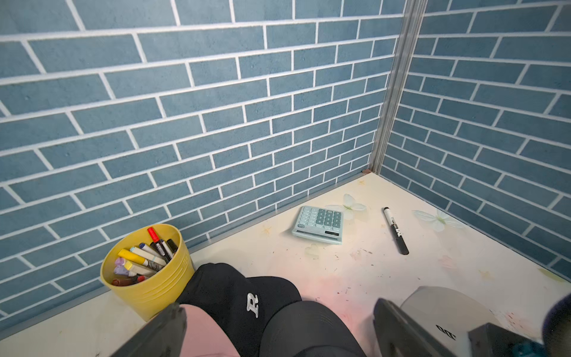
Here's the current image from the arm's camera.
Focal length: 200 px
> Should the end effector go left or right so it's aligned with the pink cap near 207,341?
Left
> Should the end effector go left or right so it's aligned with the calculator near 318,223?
Right
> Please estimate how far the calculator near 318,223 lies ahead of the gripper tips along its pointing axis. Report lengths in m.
0.369 meters
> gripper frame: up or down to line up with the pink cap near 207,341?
Down
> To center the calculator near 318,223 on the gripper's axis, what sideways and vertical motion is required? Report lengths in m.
0.103 meters to the right, 0.220 meters down
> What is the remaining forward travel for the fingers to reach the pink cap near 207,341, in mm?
94 millimeters
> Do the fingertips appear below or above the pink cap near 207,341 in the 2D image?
Above
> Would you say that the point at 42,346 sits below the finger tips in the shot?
Yes
